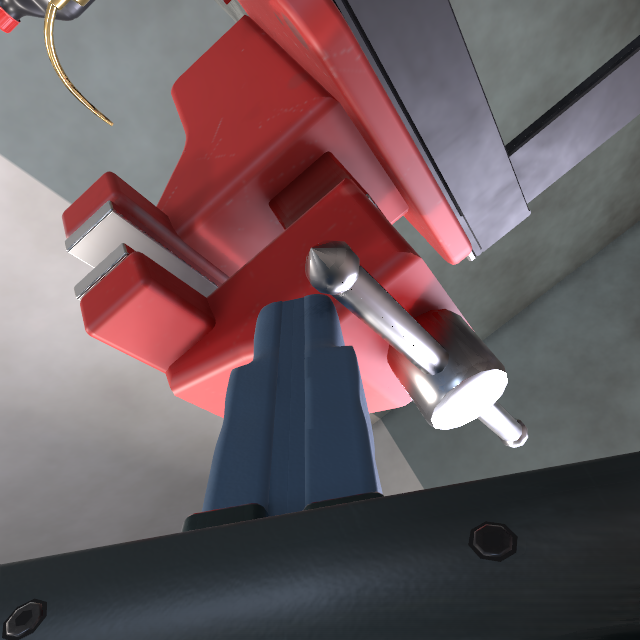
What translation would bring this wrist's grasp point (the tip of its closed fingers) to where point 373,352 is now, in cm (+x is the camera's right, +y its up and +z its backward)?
(2.3, -0.8, -3.8)

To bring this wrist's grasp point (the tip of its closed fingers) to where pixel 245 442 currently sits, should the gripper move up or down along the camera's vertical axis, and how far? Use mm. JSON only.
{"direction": "down", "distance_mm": 19}

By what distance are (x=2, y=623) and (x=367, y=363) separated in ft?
0.47

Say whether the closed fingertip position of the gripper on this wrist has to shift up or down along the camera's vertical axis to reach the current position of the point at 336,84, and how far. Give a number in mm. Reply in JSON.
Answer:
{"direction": "up", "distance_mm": 84}

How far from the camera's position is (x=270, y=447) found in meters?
0.10

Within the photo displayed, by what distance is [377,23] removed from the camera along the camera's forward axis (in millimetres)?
215

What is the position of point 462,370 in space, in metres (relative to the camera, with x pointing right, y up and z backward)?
(0.042, -0.015, -0.167)

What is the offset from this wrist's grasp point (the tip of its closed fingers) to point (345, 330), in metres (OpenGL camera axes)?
(0.013, -0.001, -0.023)

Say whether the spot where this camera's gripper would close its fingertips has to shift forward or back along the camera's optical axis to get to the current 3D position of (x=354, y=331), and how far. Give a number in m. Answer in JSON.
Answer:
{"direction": "forward", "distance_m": 0.025}

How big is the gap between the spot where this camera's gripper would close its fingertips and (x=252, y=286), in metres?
0.05

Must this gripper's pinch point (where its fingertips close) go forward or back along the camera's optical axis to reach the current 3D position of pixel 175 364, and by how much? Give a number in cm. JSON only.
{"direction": "forward", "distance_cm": 4.3}

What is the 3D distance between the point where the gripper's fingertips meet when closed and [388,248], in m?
0.04

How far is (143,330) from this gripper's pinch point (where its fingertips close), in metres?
0.06

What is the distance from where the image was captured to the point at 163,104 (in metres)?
1.02

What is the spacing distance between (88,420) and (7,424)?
0.19 m

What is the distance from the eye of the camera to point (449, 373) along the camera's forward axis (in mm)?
168

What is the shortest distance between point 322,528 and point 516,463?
6.293 feet

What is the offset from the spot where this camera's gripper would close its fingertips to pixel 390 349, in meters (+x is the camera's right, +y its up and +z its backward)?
(0.028, -0.007, -0.033)

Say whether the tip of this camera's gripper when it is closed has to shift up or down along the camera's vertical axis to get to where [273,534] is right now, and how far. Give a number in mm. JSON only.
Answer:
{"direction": "down", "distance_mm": 22}

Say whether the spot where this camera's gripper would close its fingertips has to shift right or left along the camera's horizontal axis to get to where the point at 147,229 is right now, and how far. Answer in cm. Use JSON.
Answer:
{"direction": "left", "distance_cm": 6.1}
